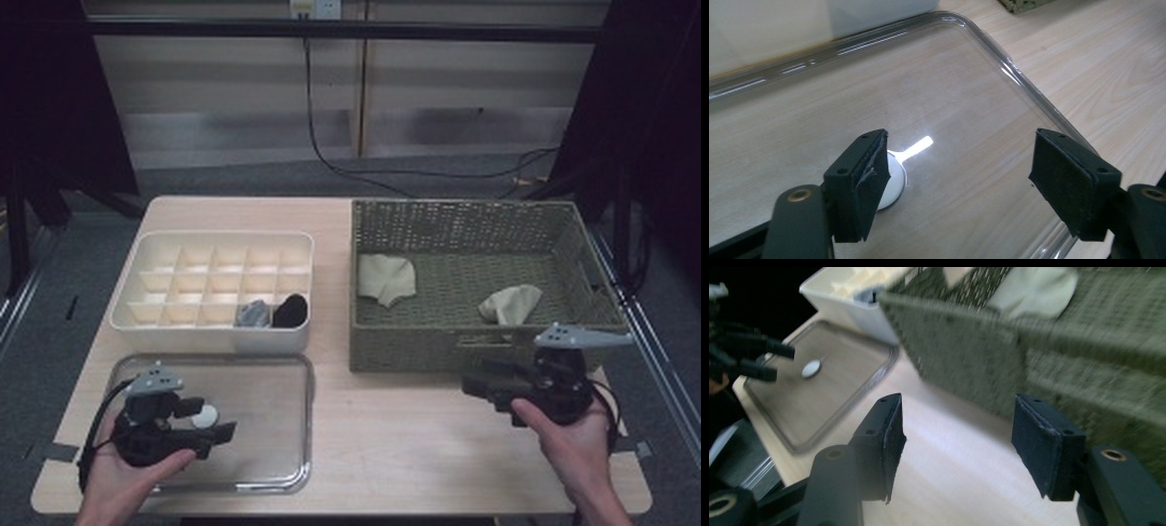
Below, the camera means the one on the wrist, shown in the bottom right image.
Prompt: depth of pixel 725,459
(in inches) A rough figure will do.
Response: 54

Prompt: the camera and the woven basket at 963,348 less than 10 in apart?
Response: yep

Prompt: Given pixel 842,321 and pixel 823,444, return the one farther from the camera.
Response: pixel 842,321

Prompt: Depth of pixel 999,446 from the viewer (inches)? A rough figure will do.
Response: 8

Prompt: Pixel 814,445 vs pixel 899,322: is the first one nearer the camera?
Response: nope

Prompt: Checking: how far is pixel 1129,439 from my camera right now (inches)? A rough figure will do.
Response: 5

Prompt: Estimate the true distance between the woven basket at 963,348 and pixel 823,444. (in inches) A rough figure will do.
Response: 9

